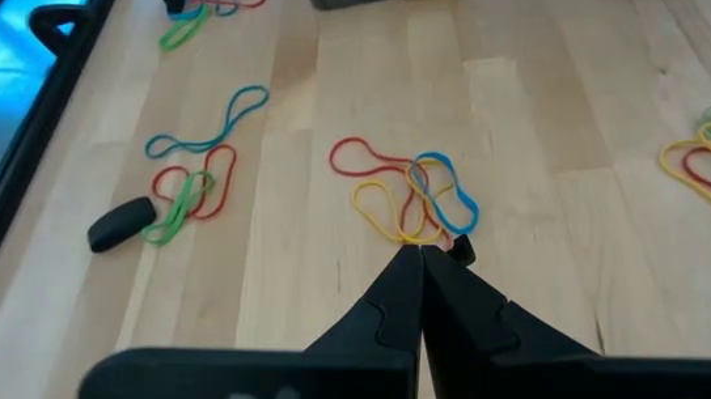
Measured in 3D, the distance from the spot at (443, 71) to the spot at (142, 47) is 35.4 cm.
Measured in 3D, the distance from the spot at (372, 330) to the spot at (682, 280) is 28.2 cm.
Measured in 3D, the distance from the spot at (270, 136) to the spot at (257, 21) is 17.5 cm.
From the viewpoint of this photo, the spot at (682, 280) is 25.8 cm away.
